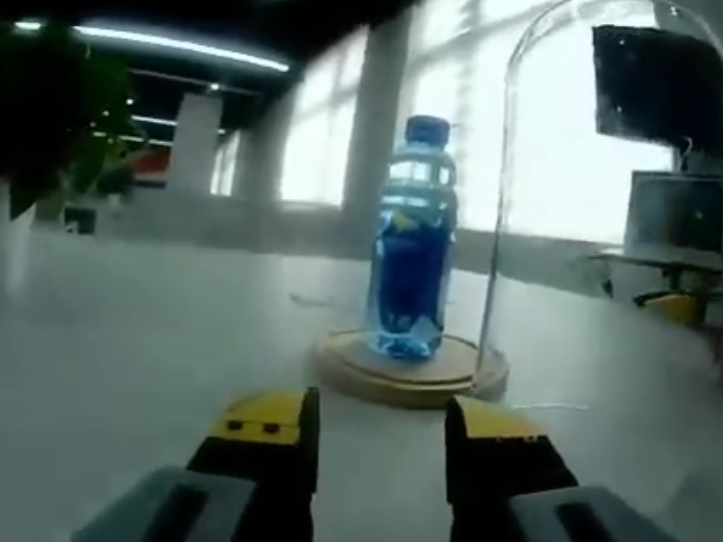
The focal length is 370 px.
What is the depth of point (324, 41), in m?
3.965
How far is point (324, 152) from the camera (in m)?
3.682
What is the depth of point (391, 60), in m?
2.870
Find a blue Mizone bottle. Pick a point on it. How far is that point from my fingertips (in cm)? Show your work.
Where the fingertips would meet: at (391, 377), depth ≈ 12.4 cm
Blue Mizone bottle: at (412, 257), depth ≈ 30.1 cm
Forward = object depth - fingertip depth = 30.1 - 12.4 = 17.7 cm
Right of the fingertips ≈ 1.3 cm
Down from the fingertips ≈ -3.2 cm
Distance = √(forward² + right² + down²) = √(17.7² + 1.3² + (-3.2)²) = 18.0 cm
